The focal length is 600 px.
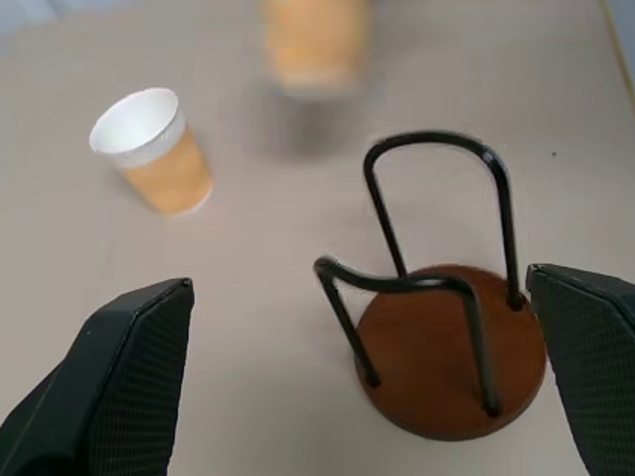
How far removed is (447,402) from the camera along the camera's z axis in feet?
0.973

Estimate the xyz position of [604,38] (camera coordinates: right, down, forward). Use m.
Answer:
(0.208, -0.146, 0.435)

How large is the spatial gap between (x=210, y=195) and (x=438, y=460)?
0.850 feet

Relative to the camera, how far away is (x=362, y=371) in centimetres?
31.7

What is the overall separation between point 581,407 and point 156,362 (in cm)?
6.2

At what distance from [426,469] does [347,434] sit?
0.043m

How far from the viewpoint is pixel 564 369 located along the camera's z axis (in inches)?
3.76

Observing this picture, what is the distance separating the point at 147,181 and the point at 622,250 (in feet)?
1.010

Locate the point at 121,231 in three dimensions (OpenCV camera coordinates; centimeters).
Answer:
(-15.5, -0.5, 46.4)

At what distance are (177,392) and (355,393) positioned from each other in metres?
0.240

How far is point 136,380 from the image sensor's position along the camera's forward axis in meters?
0.074

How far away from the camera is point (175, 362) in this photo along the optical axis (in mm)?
92

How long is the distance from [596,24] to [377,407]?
13.12 inches

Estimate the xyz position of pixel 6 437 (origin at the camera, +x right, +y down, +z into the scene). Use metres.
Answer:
(-0.033, 0.022, 0.063)

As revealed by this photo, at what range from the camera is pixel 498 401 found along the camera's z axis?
0.279 m

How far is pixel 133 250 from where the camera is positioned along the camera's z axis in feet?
1.462

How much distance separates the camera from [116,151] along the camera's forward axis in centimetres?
41.5

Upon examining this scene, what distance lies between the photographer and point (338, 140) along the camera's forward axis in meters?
0.446
